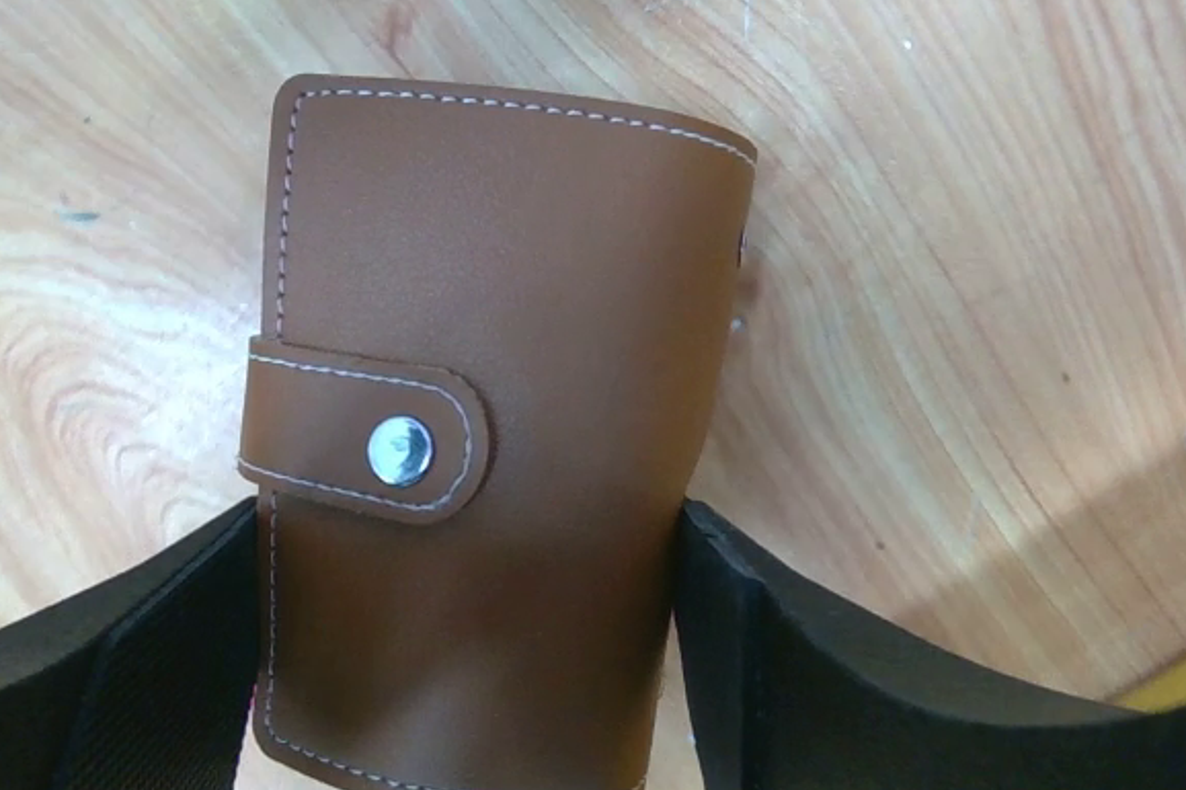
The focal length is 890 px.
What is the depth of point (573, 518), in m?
0.123
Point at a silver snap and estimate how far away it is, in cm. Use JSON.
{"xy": [401, 442], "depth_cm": 12.0}
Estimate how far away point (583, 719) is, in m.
0.128
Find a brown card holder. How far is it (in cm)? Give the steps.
Position in the image: (503, 226)
Endpoints: (244, 422), (687, 479)
Apparent size = sqrt((687 - 244)**2 + (479 - 422)**2) = 447 px
Actual size ~ 6.6 cm
Depth = focal length * actual size / apparent size = 890 * 6.6 / 447 = 13.1 cm
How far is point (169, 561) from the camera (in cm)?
11.1
